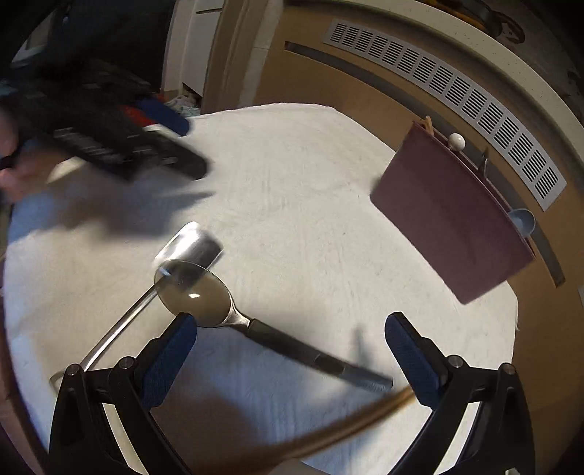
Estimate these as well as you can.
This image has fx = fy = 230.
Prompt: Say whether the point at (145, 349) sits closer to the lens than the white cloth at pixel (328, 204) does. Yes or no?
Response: yes

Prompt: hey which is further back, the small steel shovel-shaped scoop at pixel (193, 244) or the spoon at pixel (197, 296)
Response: Ranking the small steel shovel-shaped scoop at pixel (193, 244) and the spoon at pixel (197, 296) by depth, the farther comes out as the small steel shovel-shaped scoop.

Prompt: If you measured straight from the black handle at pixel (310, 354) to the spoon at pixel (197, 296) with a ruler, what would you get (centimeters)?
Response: The spoon at pixel (197, 296) lies at a distance from the black handle at pixel (310, 354) of about 7.6 centimeters.

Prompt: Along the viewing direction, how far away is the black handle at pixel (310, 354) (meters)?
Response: In this image, the depth of the black handle at pixel (310, 354) is roughly 0.126 meters.

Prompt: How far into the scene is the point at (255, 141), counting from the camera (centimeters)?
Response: In camera coordinates, the point at (255, 141) has a depth of 24.3 centimeters.

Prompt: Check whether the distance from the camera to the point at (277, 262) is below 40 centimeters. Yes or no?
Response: yes

